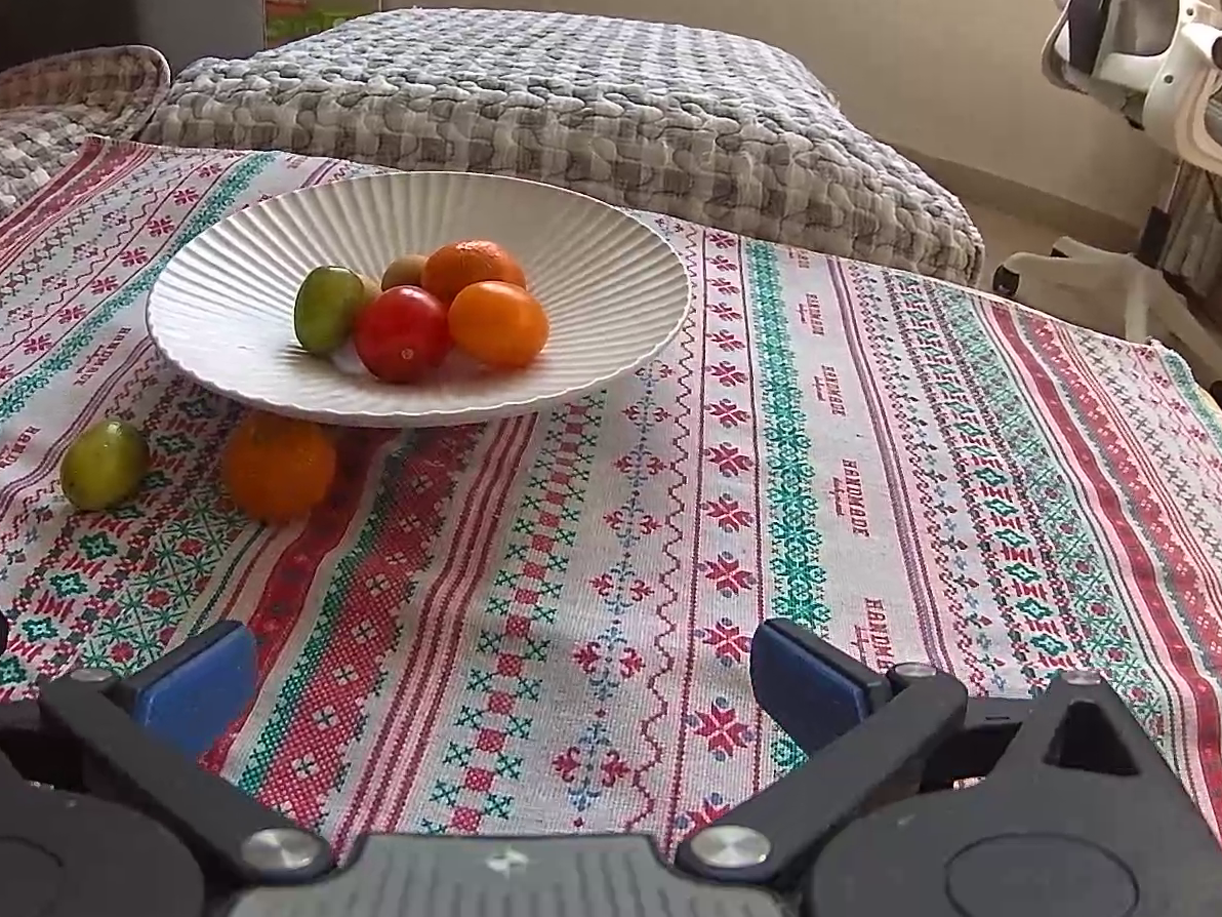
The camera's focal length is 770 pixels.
Which side of centre, right or left, is the only one the red tomato at 400,332 is absent from?

right

If a plate must go to the right of both the green fruit at 103,463 and the red tomato at 400,332 in the image, which one must it go beside, the green fruit at 103,463 or the red tomato at 400,332?

the red tomato

